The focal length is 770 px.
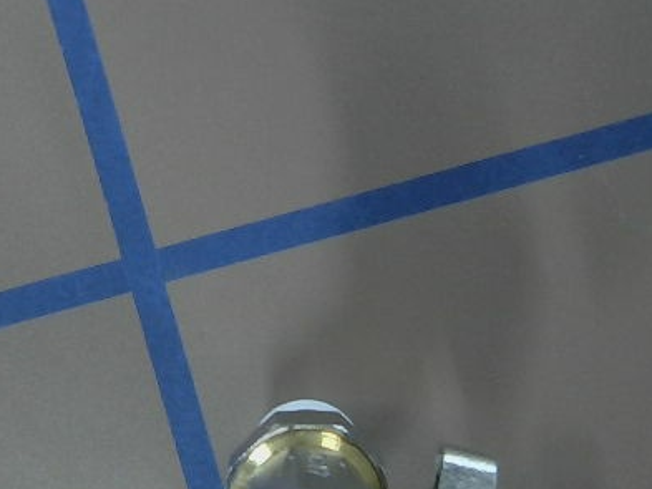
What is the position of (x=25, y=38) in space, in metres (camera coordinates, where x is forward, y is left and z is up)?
(0.212, 0.085, 0.058)

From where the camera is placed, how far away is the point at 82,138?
0.216 m

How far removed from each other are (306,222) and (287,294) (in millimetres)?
21

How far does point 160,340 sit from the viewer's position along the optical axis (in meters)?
0.225

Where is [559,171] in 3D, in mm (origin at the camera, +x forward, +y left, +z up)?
(222, -67, 21)

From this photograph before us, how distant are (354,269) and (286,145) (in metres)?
0.041

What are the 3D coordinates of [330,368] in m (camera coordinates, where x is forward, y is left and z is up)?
(0.227, -0.001, -0.036)

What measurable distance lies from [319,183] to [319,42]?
0.131 ft

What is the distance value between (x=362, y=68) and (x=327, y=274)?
2.36 inches

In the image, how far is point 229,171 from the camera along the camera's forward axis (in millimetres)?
219

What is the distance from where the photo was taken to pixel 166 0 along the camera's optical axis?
0.695 ft

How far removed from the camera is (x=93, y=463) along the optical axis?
22.9 cm

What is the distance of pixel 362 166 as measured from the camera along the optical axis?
22.0 cm

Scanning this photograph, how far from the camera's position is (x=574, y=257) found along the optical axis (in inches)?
8.88

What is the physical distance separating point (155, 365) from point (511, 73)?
0.133 meters

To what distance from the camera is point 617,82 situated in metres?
0.219

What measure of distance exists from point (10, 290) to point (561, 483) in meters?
0.170

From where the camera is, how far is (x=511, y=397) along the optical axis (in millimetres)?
230
